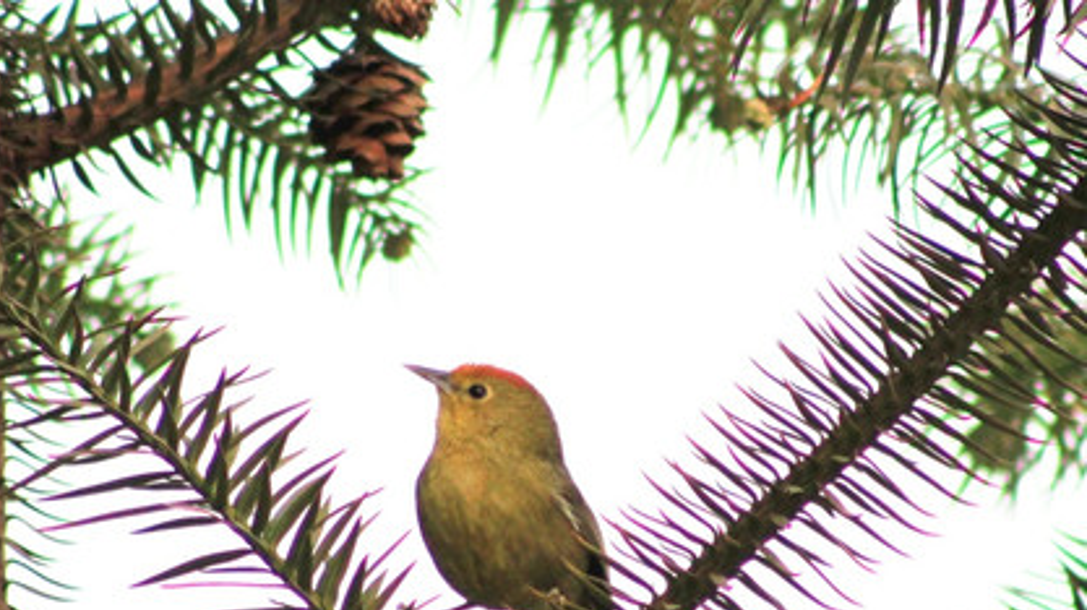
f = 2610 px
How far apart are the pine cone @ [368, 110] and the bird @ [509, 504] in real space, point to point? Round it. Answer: Just about 17 centimetres.
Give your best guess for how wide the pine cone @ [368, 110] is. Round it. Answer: Around 3 centimetres across.
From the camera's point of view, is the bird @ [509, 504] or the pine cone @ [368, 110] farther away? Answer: It's the bird.
